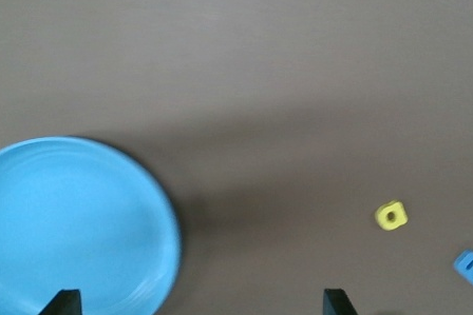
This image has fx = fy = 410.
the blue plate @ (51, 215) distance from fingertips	25 cm
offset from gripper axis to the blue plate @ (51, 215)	left by 15 cm, then down by 2 cm
